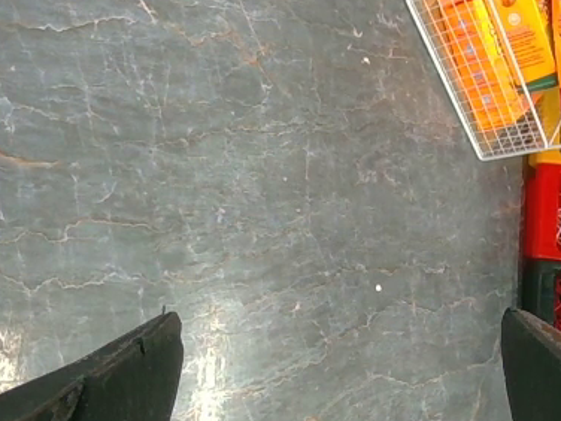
Find the distance between point 528,242 and the camera.
[a] 353 mm [b] 181 mm [c] 686 mm [d] 1334 mm
c
Less than 700 mm between the lens and point 348,109?
[a] No [b] Yes
b
Give an estimate of the distance between point 229,293 and point 393,154.
[a] 337 mm [b] 224 mm
b
Which object lies further away from the lens, point 2,323 or point 393,154?
[a] point 2,323 [b] point 393,154
b
Can you tell how far point 263,230 is from the camera?
[a] 1146 mm [b] 426 mm [c] 699 mm
b
Answer this for the image: point 229,293 closer to the camera than point 549,82?
[a] No [b] Yes
b
How far do you reckon point 2,323 is from point 549,82?
[a] 941 mm [b] 535 mm
b
Point 263,230 and point 528,242: distance?
[a] 194 mm [b] 92 mm [c] 409 mm
c
